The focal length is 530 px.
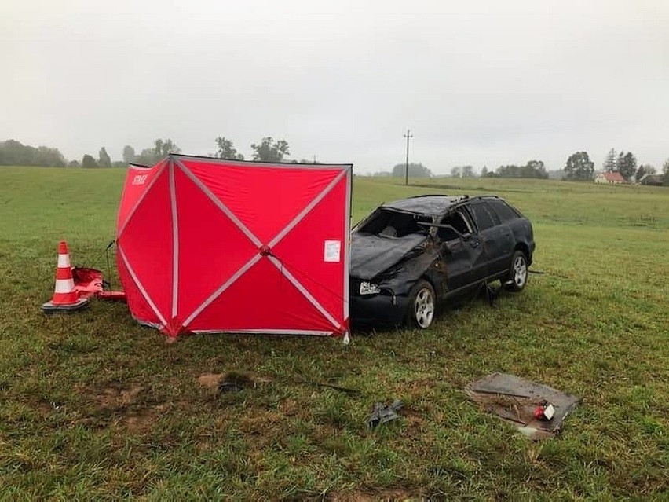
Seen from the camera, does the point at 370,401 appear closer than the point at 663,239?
Yes

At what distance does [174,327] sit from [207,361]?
81 centimetres

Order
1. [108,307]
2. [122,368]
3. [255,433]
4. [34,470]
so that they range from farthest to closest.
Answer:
[108,307], [122,368], [255,433], [34,470]

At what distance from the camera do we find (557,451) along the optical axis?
3684 millimetres

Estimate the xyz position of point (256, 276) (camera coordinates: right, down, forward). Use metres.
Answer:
(-0.86, 0.28, 5.79)

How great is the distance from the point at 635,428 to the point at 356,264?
3444mm

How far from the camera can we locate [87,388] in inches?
176

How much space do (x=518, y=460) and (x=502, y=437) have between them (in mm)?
306

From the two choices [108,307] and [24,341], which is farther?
[108,307]

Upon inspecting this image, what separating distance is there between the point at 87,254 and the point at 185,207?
6.56 m

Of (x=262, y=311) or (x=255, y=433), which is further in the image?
(x=262, y=311)

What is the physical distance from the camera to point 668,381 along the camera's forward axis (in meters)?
5.09

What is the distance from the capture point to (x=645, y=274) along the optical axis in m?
11.5

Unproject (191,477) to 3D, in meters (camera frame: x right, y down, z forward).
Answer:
(-0.88, 1.39, 3.24)

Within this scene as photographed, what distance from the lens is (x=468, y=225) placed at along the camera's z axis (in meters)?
7.80

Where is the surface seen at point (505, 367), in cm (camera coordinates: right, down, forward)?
(174, 118, 537)

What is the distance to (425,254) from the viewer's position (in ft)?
22.2

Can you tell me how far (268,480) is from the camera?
10.6 feet

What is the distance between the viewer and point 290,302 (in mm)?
5910

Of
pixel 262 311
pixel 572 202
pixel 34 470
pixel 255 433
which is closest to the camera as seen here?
pixel 34 470

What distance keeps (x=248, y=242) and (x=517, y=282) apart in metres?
5.01

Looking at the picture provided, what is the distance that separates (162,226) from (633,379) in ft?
16.8

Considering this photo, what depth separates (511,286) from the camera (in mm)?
8688
